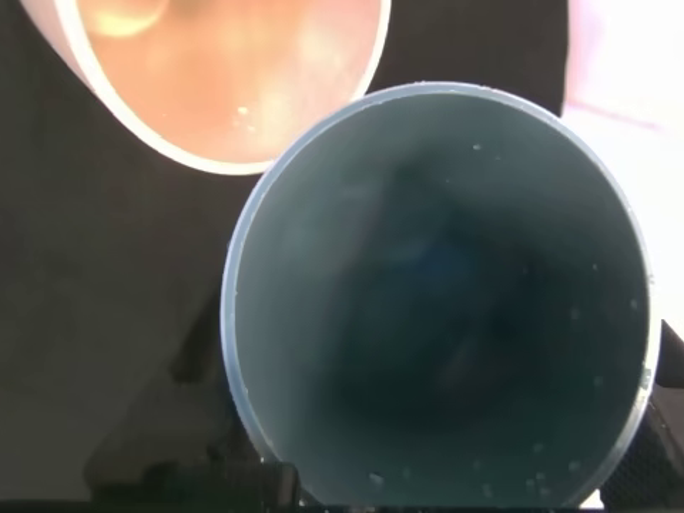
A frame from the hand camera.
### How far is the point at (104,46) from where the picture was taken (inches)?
6.9 inches

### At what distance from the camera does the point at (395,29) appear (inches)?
10.3 inches

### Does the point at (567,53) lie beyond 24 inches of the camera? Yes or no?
no

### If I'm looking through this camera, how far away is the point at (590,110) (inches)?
17.3 inches

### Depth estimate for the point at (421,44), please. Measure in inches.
11.1 inches

